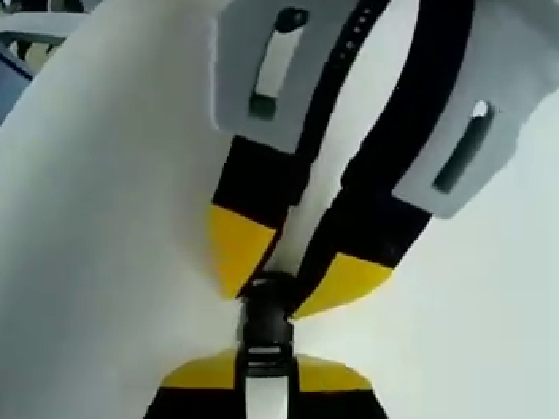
1. i need the depth for the surface at <143, 303>
[cm]
roughly 12.2 centimetres
2. Estimate depth: the surface at <429, 175>. [cm]
roughly 7.3 centimetres
3. What's the distance from my viewpoint to the surface at <129, 146> (cm)?
roughly 14.1 centimetres
4. Where along the depth axis is the surface at <119, 234>, counting from the camera (cm)?
roughly 12.9 centimetres
5. How far is the surface at <143, 303> to the surface at <129, 146> (cm)?
roughly 7.1 centimetres
6. Which has more distance from the camera: the surface at <397, 18> or the surface at <170, 19>?
the surface at <397, 18>
